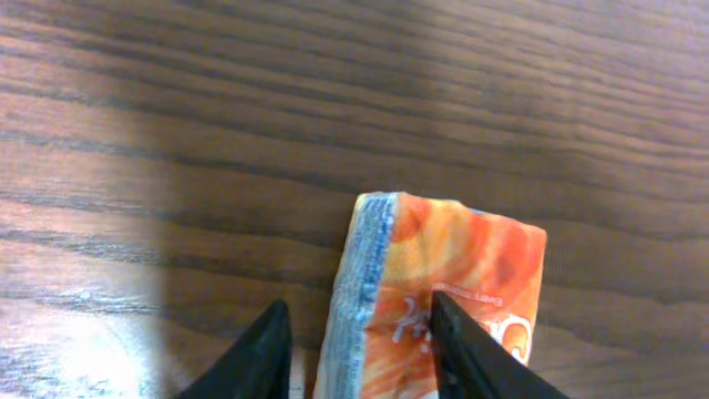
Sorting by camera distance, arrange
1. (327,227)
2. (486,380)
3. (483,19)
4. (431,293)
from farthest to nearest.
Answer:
(483,19), (327,227), (431,293), (486,380)

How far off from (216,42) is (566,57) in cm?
13.3

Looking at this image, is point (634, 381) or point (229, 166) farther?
point (634, 381)

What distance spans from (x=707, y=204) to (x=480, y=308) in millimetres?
149

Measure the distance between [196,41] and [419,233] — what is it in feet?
0.273

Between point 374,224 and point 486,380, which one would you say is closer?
point 486,380

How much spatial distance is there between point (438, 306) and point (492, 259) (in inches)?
0.88

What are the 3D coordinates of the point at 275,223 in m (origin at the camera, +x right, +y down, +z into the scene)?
(-0.023, 0.008, 0.107)

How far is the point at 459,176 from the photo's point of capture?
0.413ft

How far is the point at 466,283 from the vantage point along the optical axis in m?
0.093

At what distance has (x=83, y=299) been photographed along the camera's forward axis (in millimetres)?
91

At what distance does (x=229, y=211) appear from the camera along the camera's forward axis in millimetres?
103

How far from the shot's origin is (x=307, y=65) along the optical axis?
0.369 feet

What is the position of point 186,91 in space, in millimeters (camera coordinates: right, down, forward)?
(-47, -30, 102)

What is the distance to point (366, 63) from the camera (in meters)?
0.118

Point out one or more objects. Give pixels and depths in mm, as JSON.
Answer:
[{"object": "orange packet", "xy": [465, 261], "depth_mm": 93}, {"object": "table", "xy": [166, 133], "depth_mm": 100}]

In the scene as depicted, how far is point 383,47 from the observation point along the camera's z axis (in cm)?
12.1

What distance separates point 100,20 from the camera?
0.097 metres
